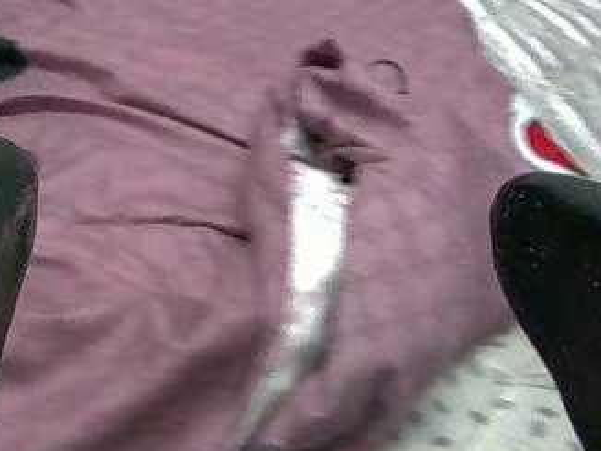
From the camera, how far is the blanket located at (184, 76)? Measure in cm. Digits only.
48.4
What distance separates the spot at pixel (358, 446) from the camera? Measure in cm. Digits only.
28.6
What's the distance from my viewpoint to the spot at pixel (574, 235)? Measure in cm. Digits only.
8.7
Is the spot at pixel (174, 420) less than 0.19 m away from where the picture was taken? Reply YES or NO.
NO
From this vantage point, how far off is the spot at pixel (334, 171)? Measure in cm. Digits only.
33.9
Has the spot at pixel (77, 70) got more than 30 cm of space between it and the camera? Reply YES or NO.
YES
